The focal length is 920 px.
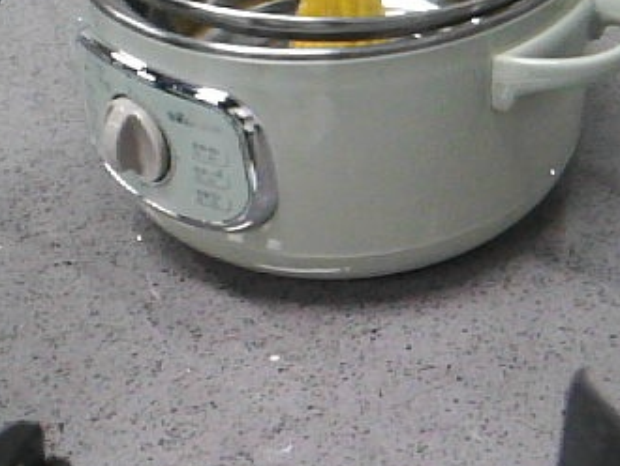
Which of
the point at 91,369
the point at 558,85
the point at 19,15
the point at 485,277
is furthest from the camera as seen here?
the point at 19,15

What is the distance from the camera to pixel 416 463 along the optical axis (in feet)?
1.202

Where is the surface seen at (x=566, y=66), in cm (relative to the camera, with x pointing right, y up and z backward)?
(9.6, 6.2, -34.9)

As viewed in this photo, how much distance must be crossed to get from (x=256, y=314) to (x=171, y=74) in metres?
0.123

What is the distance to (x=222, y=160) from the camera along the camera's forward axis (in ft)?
1.219

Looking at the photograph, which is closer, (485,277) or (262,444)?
(262,444)

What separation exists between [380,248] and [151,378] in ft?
0.380

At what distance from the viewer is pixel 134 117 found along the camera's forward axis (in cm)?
38.2

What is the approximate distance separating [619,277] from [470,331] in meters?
0.078

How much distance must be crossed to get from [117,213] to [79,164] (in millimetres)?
54

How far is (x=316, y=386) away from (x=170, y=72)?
146 mm

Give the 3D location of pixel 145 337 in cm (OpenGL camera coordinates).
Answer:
(-7.6, -4.8, -42.5)

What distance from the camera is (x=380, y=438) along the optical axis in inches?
14.79

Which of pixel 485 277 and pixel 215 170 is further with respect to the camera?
pixel 485 277

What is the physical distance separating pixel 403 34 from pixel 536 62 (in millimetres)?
53

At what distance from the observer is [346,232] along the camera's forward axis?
0.392m

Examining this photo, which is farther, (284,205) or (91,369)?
(91,369)

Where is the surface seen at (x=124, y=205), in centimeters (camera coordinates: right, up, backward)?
(-10.0, 1.5, -49.8)

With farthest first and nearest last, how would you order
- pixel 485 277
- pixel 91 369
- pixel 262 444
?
pixel 485 277 > pixel 91 369 > pixel 262 444

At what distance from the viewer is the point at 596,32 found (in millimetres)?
394

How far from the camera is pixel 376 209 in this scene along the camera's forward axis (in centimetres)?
38.6

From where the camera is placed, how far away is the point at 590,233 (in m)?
0.459

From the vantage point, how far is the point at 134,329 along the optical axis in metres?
0.429
